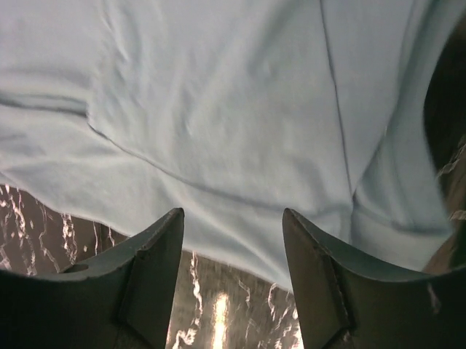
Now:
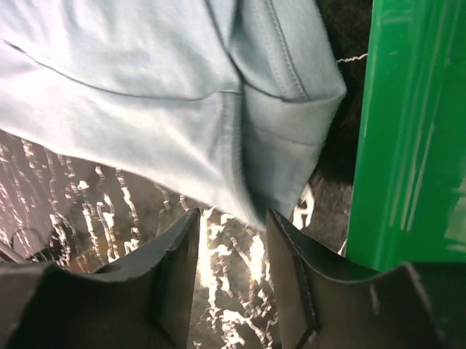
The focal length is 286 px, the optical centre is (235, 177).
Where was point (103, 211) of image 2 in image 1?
hidden
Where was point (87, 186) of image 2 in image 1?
hidden
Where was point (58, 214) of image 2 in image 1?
hidden
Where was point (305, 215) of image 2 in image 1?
hidden
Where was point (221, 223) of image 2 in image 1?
hidden
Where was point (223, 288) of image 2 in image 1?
out of view
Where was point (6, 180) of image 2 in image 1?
[17, 256]
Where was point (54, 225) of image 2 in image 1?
hidden
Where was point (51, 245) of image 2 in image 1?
hidden
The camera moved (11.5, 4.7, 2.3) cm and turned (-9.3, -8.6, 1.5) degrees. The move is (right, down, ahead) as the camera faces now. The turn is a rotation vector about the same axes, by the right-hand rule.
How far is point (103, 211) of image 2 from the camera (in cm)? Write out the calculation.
Match in image 1: hidden, so can't triangulate
Depth ≈ 32.2 cm
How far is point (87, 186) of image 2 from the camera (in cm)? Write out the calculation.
Match in image 1: hidden, so can't triangulate
Depth ≈ 31.8 cm
